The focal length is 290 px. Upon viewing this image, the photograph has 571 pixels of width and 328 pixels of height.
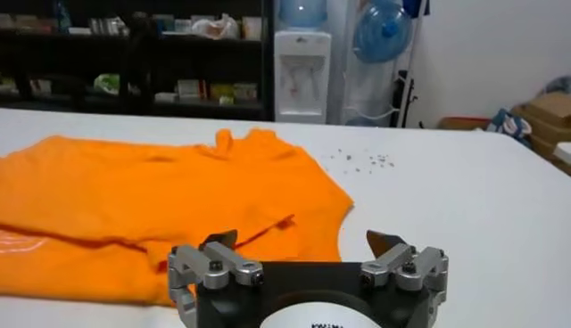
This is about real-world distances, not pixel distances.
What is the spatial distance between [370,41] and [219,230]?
1396 mm

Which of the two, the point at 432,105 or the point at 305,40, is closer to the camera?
the point at 305,40

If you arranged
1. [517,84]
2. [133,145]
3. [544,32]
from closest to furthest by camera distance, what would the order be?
[133,145] < [544,32] < [517,84]

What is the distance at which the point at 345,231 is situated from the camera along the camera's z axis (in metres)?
0.337

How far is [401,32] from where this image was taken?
1365 millimetres

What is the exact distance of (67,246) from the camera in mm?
305

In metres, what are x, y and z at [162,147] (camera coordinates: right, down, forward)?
(-0.223, -0.031, 0.517)

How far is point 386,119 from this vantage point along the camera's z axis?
5.637ft

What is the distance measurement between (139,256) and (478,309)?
12.64 inches

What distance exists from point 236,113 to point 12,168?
5.584ft

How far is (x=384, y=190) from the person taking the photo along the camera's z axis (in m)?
0.411

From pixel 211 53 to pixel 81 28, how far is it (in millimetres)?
763

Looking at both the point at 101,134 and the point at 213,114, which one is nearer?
the point at 101,134

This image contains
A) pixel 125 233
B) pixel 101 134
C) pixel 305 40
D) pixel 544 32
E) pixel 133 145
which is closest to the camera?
pixel 125 233

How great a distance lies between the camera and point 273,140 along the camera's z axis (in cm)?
54.0

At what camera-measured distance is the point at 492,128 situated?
1828 millimetres

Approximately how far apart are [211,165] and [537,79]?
2285 mm

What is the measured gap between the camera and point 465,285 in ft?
0.893

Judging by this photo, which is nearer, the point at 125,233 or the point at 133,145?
the point at 125,233

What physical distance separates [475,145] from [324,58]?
114.2 centimetres

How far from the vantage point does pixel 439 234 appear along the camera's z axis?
1.093 feet

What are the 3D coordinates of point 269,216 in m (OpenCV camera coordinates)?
(-0.023, 0.061, 0.353)

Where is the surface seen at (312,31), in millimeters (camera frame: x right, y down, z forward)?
(127, -708, 1543)
